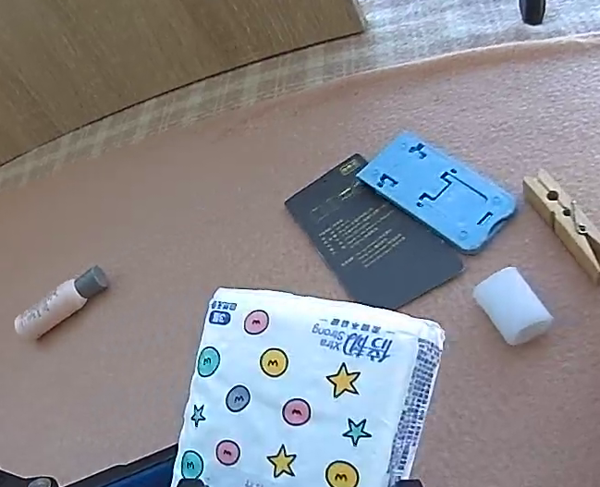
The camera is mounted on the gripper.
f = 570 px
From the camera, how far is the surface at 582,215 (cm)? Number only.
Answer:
22.2
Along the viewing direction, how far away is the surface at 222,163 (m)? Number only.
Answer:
0.358
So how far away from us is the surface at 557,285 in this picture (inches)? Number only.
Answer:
8.8
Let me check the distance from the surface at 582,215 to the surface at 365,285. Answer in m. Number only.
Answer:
0.104
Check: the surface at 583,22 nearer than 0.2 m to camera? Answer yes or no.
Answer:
No.
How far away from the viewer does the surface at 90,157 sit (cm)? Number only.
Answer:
44.5
